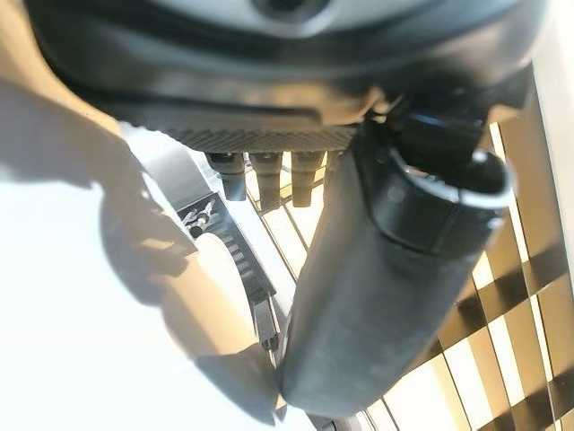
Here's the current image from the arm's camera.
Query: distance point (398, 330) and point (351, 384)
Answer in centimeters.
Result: 2.7 cm
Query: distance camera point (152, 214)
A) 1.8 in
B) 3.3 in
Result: B) 3.3 in
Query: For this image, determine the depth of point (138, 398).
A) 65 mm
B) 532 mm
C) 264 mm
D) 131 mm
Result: A) 65 mm
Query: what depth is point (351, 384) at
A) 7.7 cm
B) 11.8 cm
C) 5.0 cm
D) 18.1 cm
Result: A) 7.7 cm
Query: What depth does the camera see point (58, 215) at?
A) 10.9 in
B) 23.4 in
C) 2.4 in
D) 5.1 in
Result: C) 2.4 in
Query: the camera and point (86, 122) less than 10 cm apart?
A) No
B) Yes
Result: B) Yes
